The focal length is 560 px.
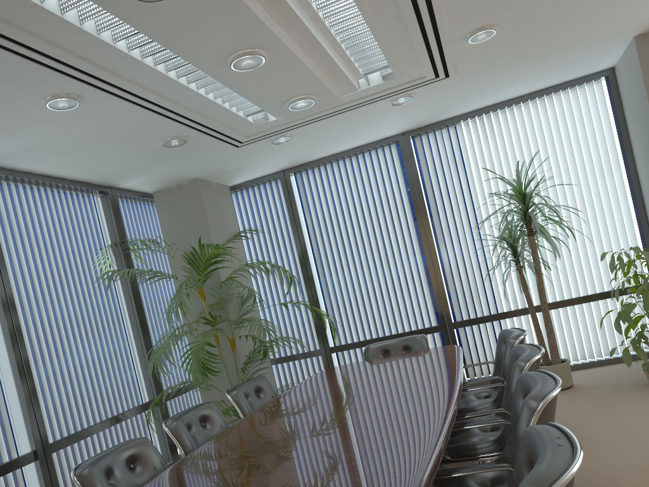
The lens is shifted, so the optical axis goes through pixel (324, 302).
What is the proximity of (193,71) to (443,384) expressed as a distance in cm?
256

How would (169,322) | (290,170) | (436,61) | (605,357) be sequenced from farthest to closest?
(290,170), (605,357), (169,322), (436,61)

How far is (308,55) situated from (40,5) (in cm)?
157

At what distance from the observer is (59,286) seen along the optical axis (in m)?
5.03

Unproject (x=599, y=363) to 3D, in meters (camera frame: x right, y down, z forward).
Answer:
(2.97, 0.65, 6.04)

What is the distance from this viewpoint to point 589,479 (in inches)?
132

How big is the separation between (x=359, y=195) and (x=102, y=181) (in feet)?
9.55

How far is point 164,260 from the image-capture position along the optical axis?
6.78 m

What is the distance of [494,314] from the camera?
6.33 meters

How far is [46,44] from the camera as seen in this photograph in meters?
2.89

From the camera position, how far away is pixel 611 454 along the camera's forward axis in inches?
144

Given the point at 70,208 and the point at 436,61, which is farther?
the point at 70,208

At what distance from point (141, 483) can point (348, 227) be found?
4.34 metres

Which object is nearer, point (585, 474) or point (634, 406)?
point (585, 474)

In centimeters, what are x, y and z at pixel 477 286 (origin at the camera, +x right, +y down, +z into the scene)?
(177, -19, 647)

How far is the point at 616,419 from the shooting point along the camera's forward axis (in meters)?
4.28

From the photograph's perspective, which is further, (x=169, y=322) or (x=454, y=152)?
(x=454, y=152)

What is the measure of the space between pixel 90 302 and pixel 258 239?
2444 mm

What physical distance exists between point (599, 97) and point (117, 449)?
19.0 feet

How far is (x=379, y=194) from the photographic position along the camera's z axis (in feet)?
22.1

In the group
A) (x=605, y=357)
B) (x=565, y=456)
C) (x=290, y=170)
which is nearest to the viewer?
(x=565, y=456)

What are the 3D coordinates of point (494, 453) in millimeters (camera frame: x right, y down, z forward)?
(932, 821, 3061)

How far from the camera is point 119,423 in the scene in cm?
542
